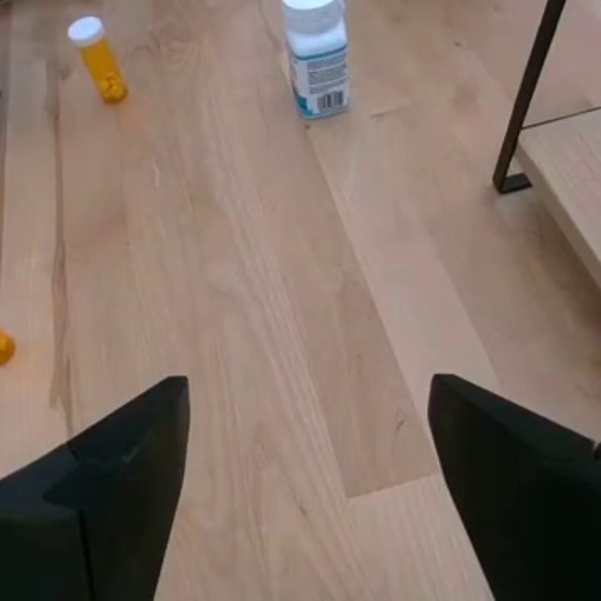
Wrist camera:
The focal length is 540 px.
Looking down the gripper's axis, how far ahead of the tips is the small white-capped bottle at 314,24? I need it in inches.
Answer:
about 11.2 inches
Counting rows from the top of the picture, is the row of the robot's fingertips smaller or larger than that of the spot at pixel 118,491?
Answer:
smaller
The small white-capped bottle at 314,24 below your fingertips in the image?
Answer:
no
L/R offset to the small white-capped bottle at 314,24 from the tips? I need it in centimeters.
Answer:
right: 2.5 centimeters
